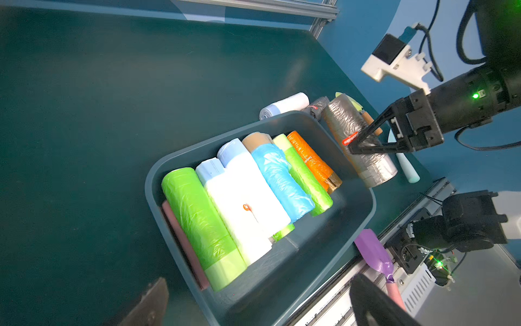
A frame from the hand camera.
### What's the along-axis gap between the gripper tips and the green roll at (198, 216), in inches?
4.3in

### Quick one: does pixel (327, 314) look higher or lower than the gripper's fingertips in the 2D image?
lower

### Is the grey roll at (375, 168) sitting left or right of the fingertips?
right

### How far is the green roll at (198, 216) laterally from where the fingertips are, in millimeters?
left 69mm

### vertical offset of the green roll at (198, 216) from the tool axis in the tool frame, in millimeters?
down 49mm

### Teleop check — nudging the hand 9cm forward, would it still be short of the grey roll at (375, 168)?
yes

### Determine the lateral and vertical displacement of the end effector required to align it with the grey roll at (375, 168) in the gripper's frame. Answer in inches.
right 7.4in; down 1.3in

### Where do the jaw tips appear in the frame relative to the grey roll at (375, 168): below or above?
below

